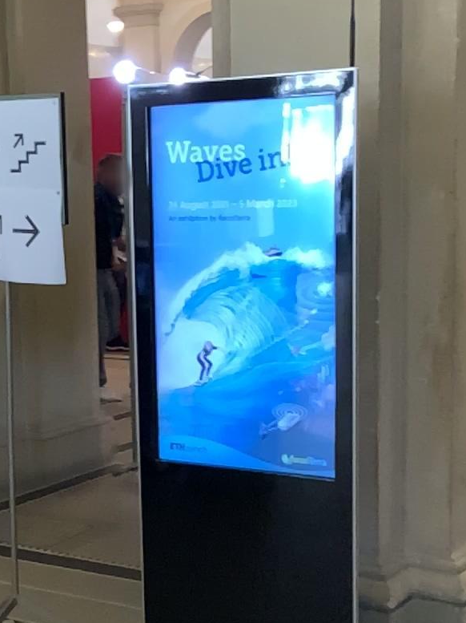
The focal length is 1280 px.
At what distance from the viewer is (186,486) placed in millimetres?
4041

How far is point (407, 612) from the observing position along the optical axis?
13.7ft

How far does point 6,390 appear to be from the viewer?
418cm

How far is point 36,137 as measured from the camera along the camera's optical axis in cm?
408

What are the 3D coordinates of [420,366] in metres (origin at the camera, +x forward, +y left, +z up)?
(4.16, -0.60, -0.18)

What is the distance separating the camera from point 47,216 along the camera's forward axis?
13.5 ft

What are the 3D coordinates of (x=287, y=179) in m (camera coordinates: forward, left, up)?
(3.74, -0.16, 0.38)

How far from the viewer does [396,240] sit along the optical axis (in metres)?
4.10

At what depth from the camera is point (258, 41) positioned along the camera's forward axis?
14.0 ft

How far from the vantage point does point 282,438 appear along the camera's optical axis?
3.84 metres

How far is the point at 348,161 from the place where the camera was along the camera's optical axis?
12.0 feet
